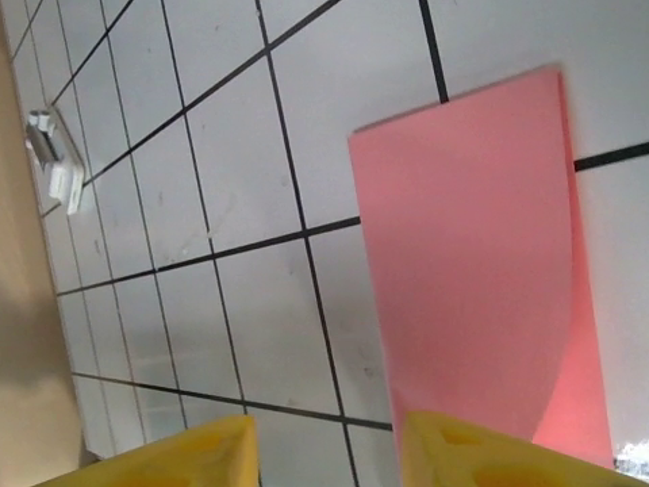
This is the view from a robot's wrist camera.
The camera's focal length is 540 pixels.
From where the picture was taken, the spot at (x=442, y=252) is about 219 mm away.
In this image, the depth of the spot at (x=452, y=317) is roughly 220 mm.
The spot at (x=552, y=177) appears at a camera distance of 181 mm.
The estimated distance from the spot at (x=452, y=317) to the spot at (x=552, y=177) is 70 mm.
